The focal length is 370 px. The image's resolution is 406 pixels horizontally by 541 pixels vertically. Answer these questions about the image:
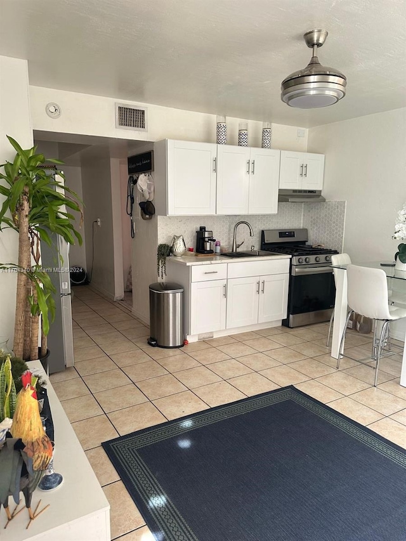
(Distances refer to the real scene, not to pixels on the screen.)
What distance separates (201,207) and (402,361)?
8.26ft

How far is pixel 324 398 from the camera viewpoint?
9.77 ft

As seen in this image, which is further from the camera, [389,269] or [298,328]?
[298,328]

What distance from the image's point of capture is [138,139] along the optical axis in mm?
4023

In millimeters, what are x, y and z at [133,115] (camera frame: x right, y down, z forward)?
(-731, -1628, 3941)

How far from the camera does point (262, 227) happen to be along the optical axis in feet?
16.8

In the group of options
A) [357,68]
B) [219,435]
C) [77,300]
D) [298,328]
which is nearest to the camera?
[219,435]

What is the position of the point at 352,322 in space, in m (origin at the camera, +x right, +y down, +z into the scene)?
(1.86, 0.65, 4.67)

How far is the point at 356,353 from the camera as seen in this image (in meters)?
3.91

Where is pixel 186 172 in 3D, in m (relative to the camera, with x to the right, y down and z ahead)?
(-0.17, -1.05, 3.99)

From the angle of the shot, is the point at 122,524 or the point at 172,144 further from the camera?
the point at 172,144

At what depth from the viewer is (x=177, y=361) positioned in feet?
11.9

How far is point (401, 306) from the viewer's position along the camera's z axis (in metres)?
3.80

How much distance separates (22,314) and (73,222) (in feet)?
15.7

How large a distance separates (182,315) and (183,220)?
1166 mm

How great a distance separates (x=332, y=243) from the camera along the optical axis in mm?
5086

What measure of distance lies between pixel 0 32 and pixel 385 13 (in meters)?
2.32

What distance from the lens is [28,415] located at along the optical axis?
1405 mm

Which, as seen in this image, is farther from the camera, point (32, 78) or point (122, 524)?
point (32, 78)

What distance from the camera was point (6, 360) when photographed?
5.72ft

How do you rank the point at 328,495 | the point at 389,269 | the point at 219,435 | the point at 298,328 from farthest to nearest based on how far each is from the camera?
the point at 298,328 → the point at 389,269 → the point at 219,435 → the point at 328,495

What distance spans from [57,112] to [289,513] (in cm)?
367

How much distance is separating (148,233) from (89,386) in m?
2.06
